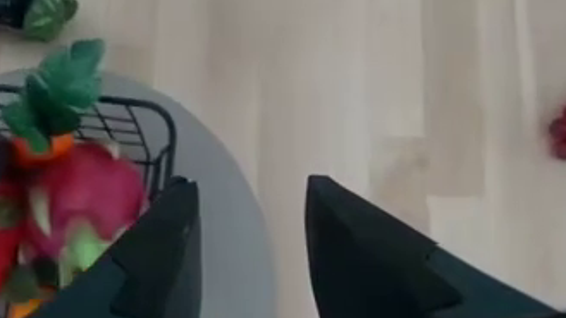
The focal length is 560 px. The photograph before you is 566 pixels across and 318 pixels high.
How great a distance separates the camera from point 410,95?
49.8cm

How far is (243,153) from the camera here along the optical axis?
0.477 m

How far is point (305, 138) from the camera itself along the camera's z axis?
0.484 meters

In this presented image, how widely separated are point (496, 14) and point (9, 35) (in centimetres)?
43.7

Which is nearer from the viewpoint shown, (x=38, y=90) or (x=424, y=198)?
(x=38, y=90)

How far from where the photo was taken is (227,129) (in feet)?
1.569

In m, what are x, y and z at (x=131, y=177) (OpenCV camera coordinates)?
(-0.108, 0.014, 0.388)

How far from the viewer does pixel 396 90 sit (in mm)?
498

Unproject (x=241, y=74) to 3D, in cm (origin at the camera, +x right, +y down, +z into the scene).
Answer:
(-3.7, -7.4, 48.6)

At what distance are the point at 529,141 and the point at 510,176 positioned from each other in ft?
0.113

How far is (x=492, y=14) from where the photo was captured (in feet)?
1.690

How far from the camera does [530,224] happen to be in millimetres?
493

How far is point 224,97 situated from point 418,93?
167 millimetres

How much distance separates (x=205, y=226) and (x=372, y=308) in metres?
0.396

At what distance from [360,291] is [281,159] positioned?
15.77 inches

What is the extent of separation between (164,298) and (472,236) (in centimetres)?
45.8

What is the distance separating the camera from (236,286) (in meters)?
0.460

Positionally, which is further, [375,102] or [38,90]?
[375,102]

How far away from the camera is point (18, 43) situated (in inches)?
18.44

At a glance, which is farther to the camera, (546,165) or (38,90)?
(546,165)

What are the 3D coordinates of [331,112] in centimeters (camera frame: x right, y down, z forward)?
(3.9, -4.1, 48.9)
